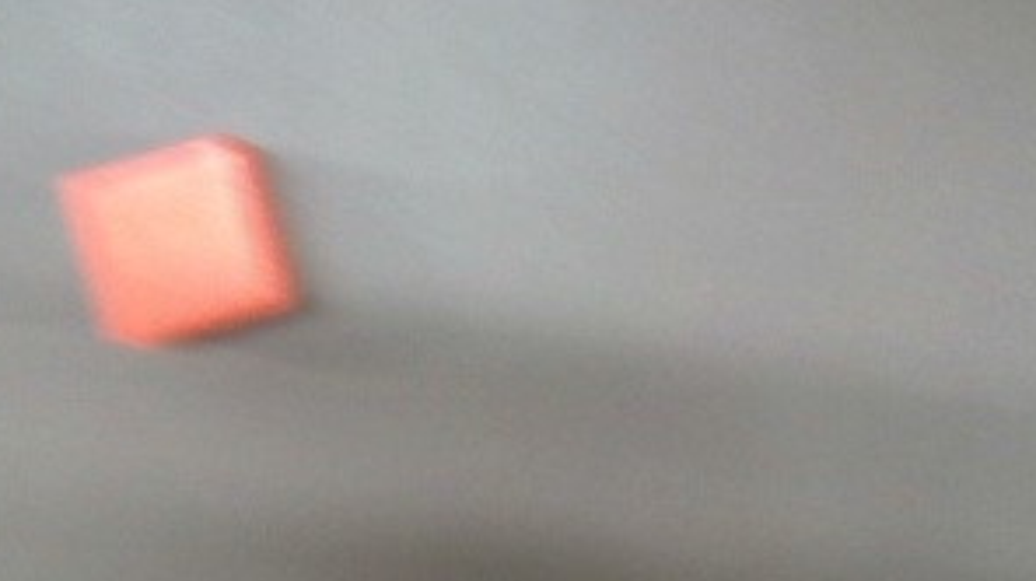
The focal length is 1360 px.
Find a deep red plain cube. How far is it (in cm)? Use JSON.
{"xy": [180, 239], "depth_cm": 38.5}
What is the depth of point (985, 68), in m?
0.436
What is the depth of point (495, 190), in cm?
43.1
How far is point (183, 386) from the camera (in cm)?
42.9
